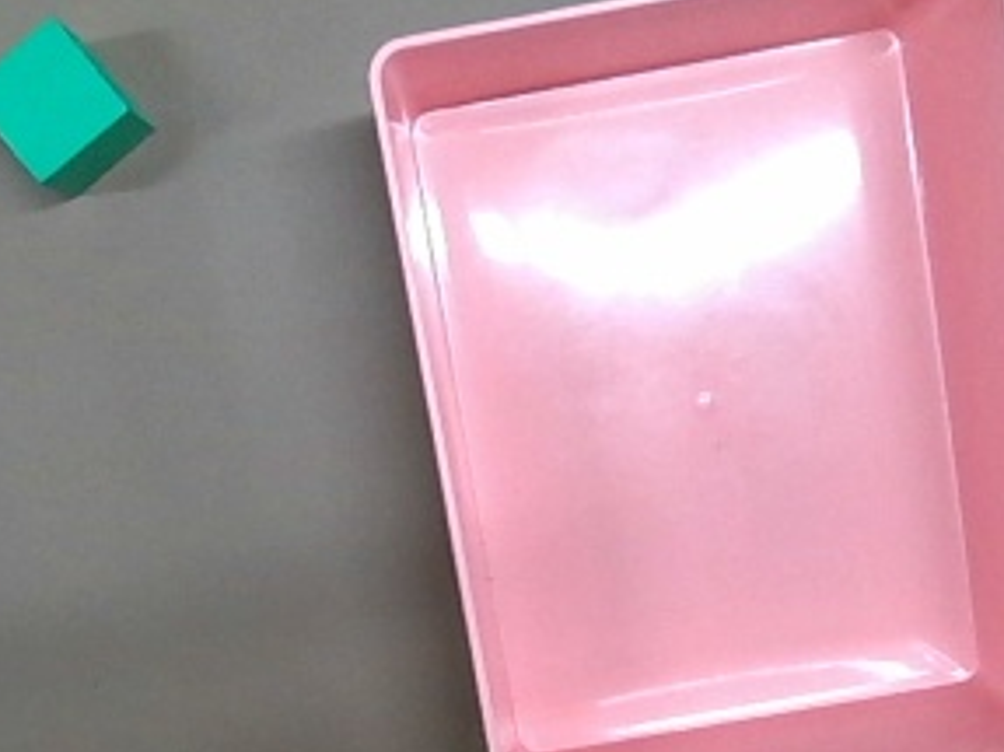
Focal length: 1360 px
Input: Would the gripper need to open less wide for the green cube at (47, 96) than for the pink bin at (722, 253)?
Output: yes
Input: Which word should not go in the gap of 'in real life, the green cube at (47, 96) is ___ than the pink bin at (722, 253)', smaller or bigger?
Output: bigger
